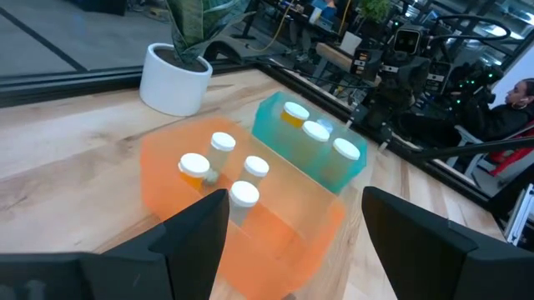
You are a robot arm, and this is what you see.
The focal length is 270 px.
Q: To place the orange bin at (277, 246) at the round white cap at (244, 191), would a person move it down or up in the picture?
A: up
Q: Please say whether the round white cap at (244, 191) is narrow enough for gripper fingers that open to 5.3 centimeters. Return a boolean.
A: True
